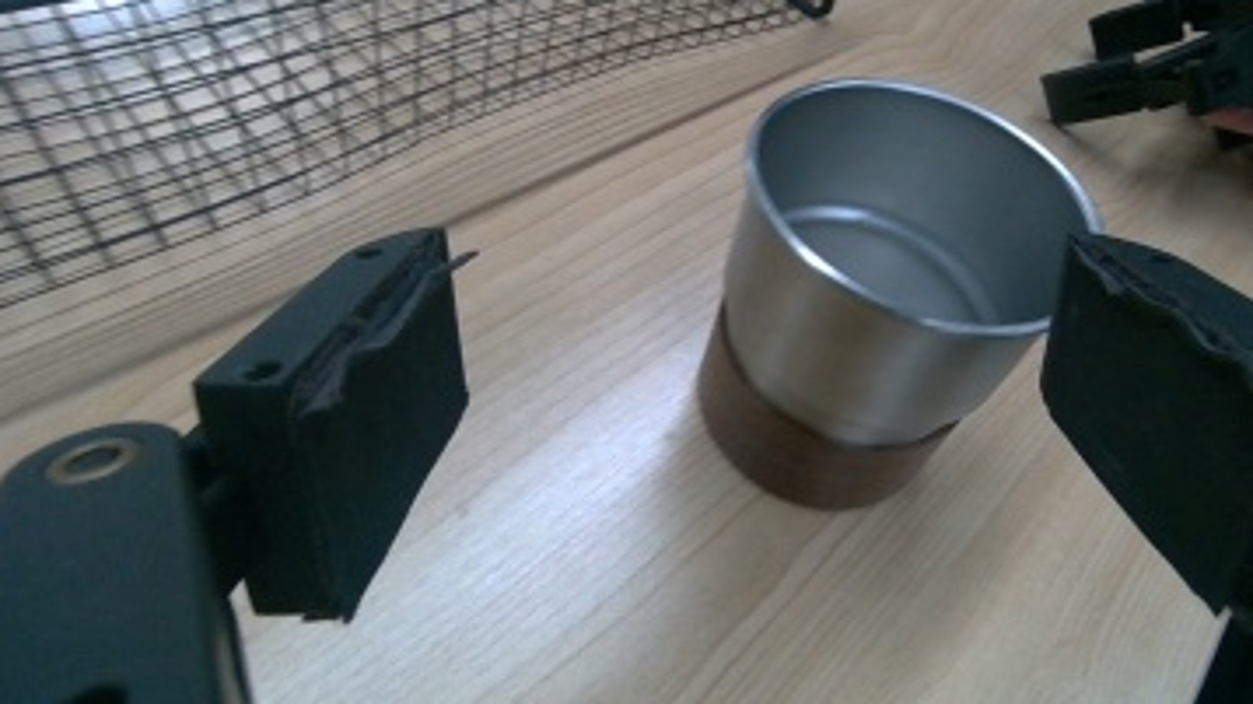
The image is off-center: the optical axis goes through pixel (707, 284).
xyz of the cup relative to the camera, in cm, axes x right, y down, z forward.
(5.7, -2.1, 20.9)
